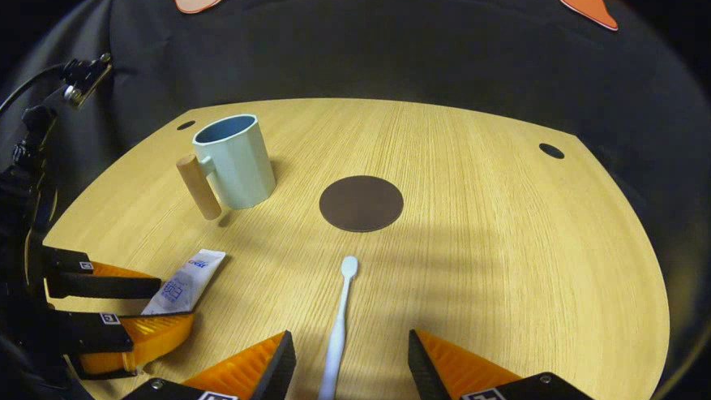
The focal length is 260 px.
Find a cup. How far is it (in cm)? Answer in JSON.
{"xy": [231, 158], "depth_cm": 23.4}
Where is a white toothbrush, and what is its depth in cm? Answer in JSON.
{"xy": [349, 266], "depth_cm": 21.6}
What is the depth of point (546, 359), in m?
0.136
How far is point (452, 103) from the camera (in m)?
0.477
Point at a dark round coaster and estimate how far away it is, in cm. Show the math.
Pixel: (361, 201)
Opposite edges: (319, 203), (402, 203)
Apparent size = 402 - 319 = 83 px
Physical size ≈ 8.8 cm
Depth = focal length × physical size / apparent size = 260 × 8.8 / 83 = 27.6 cm
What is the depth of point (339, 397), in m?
0.141
